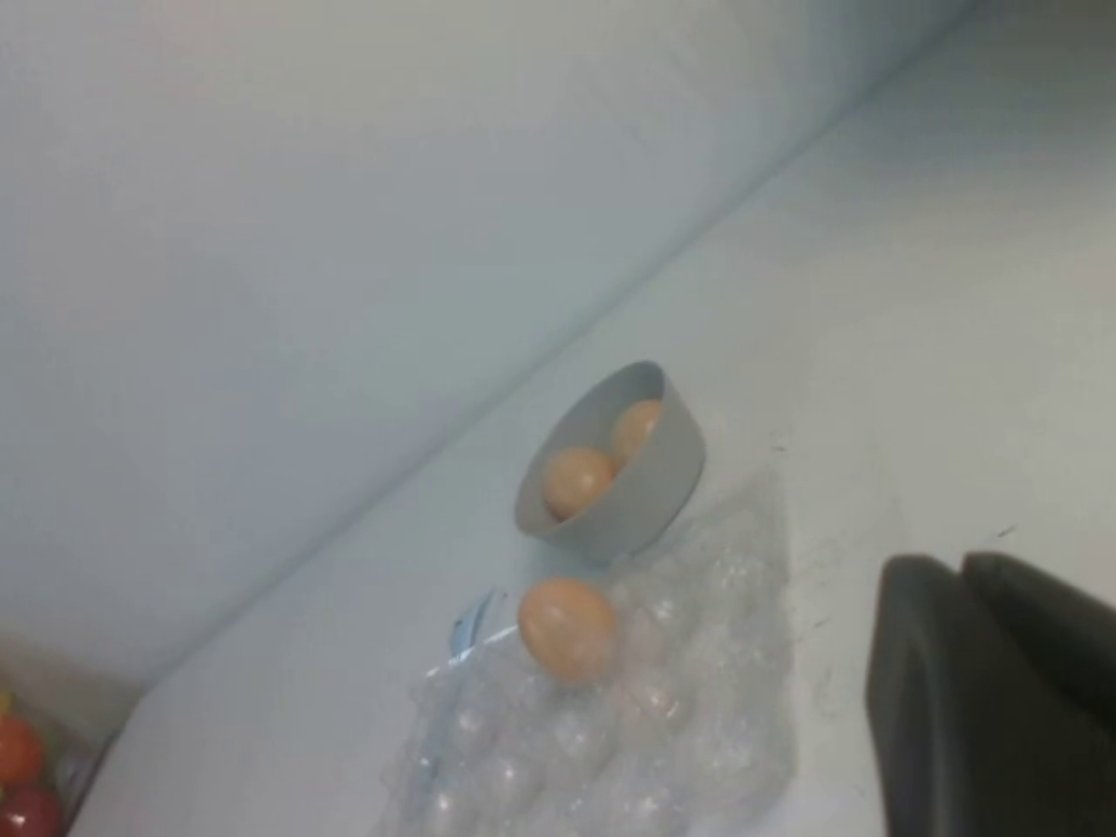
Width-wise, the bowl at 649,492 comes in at 0.11 metres.
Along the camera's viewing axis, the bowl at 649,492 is 0.55 metres out.
